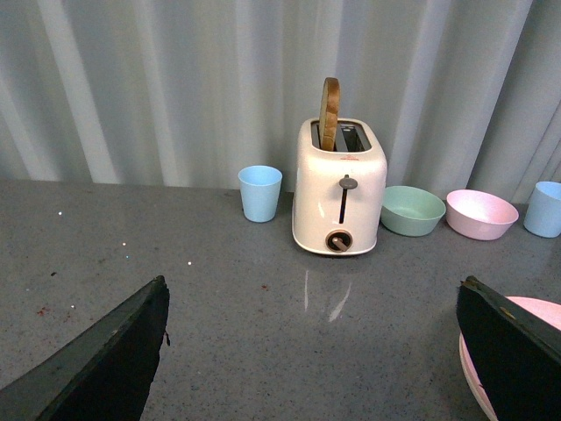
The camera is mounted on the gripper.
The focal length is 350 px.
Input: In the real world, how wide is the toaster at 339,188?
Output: It's about 128 millimeters across.
